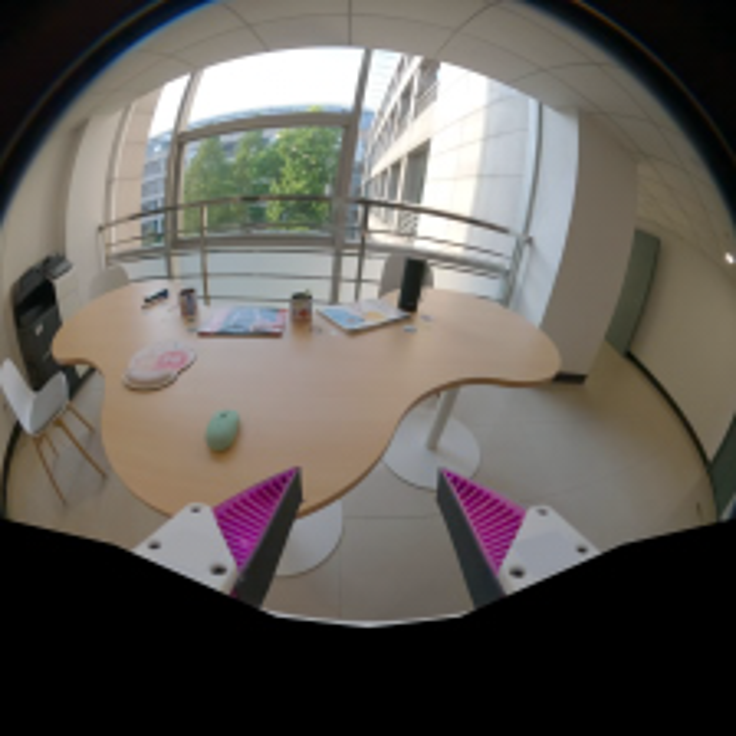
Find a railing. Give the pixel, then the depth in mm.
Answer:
(330,231), 2058 mm

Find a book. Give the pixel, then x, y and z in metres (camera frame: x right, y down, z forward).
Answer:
(244,320), at (-0.408, -0.154, 0.880)

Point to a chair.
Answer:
(41, 402)

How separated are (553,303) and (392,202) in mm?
1465

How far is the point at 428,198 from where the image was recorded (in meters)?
2.19

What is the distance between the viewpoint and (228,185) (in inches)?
67.43

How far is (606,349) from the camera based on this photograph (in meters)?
3.32

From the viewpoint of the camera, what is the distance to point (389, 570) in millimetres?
933

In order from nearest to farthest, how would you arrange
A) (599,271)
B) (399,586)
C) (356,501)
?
(399,586) → (356,501) → (599,271)

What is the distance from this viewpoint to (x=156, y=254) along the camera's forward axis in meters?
1.91

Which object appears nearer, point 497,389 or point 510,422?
point 510,422

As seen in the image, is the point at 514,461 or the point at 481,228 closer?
the point at 514,461

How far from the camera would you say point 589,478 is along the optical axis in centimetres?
134.4

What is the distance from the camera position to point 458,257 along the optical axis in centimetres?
225.8

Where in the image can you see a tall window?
(271, 165)

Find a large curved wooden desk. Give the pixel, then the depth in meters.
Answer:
[313,379], 0.678 meters

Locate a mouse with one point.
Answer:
(225, 428)

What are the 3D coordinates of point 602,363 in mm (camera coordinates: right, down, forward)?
(3151, -53, 2885)

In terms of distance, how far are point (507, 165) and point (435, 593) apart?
3.37 meters

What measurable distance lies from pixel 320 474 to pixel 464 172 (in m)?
3.29

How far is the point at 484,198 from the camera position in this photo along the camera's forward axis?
102.03 inches

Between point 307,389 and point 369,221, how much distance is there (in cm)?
171.9

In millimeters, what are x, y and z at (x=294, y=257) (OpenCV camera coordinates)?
(-591, -866, 2120)
